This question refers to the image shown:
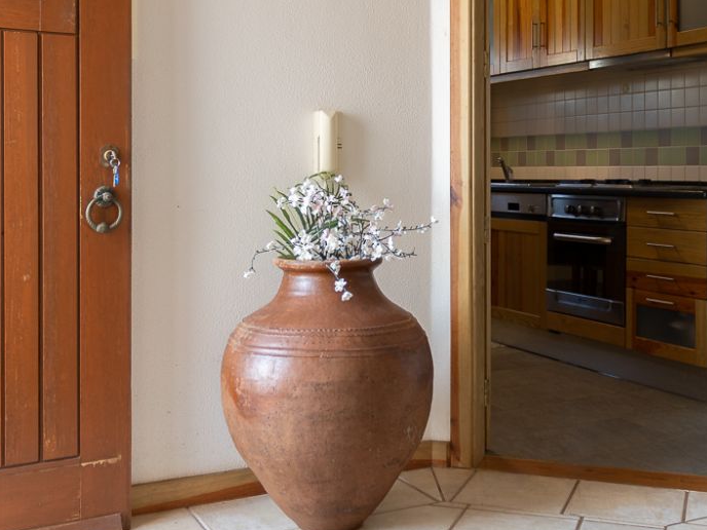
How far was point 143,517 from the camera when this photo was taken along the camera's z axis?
2.66 metres

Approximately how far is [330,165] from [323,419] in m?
0.85

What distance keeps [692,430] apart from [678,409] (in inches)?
13.4

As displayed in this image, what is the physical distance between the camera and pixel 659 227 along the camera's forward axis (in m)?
4.00

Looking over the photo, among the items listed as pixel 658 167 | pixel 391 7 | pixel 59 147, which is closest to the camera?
pixel 59 147

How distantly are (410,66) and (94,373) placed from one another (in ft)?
4.44

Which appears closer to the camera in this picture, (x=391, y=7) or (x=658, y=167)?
(x=391, y=7)

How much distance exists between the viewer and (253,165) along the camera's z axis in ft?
9.05

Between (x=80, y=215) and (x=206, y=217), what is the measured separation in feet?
1.25

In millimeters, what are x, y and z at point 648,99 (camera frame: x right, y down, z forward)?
(1619, -908, 4883)

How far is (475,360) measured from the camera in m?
3.05

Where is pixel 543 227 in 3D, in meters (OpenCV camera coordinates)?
(1.02, -0.20, 4.87)

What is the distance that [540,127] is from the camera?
19.1 feet

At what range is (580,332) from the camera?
457 centimetres

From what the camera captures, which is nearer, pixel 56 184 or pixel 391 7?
pixel 56 184

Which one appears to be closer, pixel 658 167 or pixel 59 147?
pixel 59 147

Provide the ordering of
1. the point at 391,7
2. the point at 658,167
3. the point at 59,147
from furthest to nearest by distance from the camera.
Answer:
the point at 658,167 → the point at 391,7 → the point at 59,147

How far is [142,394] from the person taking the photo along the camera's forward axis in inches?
105

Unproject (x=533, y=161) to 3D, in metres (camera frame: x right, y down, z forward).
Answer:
(1.18, -0.68, 5.93)

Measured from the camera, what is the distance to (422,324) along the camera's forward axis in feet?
10.1

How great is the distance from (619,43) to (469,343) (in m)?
2.27

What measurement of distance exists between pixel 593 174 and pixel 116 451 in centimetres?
364

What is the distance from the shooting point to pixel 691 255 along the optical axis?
385 centimetres
